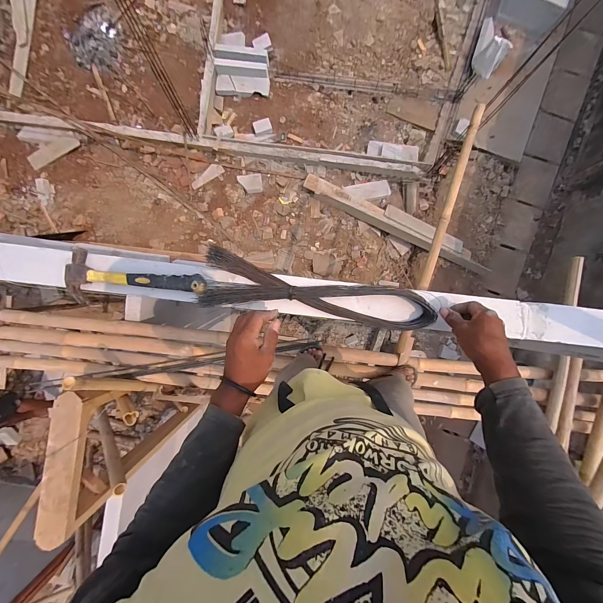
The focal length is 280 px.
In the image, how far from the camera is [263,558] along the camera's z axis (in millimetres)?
160

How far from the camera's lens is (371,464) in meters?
0.260

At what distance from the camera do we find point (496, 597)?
152 millimetres

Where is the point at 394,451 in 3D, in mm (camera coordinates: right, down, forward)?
(95, 152, 284)

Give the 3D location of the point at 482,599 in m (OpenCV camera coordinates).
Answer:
(0.097, 0.160, 0.151)

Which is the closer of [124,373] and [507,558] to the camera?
[507,558]

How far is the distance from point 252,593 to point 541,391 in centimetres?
166.8

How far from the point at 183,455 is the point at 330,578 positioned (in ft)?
0.841

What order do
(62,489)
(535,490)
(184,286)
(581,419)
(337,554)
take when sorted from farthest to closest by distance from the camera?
(581,419), (62,489), (184,286), (535,490), (337,554)

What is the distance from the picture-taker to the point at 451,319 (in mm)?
472

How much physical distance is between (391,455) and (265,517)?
0.144 metres

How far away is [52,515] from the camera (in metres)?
1.029

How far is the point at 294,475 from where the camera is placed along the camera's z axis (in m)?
0.234

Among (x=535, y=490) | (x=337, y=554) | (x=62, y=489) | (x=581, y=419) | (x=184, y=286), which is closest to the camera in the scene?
(x=337, y=554)

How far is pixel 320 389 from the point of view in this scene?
1.538 feet

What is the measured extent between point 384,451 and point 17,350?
198.2 cm

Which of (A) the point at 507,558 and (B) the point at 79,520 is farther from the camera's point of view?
(B) the point at 79,520

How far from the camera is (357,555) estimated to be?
6.97 inches

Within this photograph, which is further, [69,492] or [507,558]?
[69,492]

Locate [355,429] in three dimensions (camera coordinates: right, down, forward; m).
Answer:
(0.058, 0.136, 0.298)

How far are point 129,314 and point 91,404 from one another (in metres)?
0.471

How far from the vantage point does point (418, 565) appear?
0.562 ft

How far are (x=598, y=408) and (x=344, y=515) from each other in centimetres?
173.7
